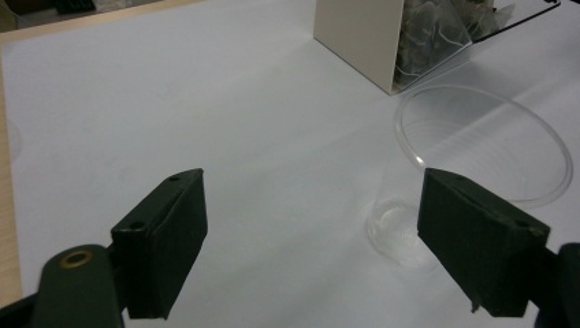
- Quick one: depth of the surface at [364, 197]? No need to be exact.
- 22 cm
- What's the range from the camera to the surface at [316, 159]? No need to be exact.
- 24 cm
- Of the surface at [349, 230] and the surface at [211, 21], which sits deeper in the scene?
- The surface at [211, 21]
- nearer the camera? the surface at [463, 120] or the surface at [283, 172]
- The surface at [463, 120]
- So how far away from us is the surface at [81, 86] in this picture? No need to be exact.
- 28 cm
